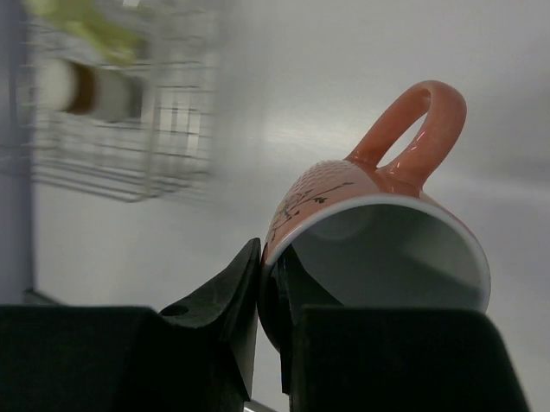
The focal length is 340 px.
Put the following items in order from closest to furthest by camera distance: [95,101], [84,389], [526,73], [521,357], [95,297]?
[84,389], [526,73], [521,357], [95,101], [95,297]

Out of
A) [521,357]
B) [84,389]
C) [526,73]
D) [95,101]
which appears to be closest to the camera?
[84,389]

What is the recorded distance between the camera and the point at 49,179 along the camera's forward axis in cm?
62.6

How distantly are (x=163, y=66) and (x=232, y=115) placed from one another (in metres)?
0.14

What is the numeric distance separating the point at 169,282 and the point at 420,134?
0.46 metres

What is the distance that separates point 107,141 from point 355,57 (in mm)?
400

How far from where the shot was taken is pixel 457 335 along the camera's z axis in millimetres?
32

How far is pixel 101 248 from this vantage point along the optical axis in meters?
0.58

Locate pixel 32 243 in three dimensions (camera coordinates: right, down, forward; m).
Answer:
(-0.486, 0.075, 0.684)

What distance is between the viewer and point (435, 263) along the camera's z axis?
0.469 ft

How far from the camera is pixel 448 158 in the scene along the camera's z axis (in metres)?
0.31

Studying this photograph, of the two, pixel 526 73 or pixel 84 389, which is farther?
pixel 526 73

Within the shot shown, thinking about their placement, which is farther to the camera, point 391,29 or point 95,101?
point 95,101

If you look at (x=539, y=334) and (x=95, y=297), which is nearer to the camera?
(x=539, y=334)

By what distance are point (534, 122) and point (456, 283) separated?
8.98 inches

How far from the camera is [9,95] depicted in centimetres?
65.6

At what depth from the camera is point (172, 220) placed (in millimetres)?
489

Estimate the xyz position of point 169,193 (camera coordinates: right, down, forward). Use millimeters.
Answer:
(-149, -18, 486)

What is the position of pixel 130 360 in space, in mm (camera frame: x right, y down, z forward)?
(-13, 14, 31)

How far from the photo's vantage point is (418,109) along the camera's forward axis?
13.6 centimetres

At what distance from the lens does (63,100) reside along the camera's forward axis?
0.42 meters

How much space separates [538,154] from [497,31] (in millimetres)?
110

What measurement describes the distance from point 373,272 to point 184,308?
0.12m
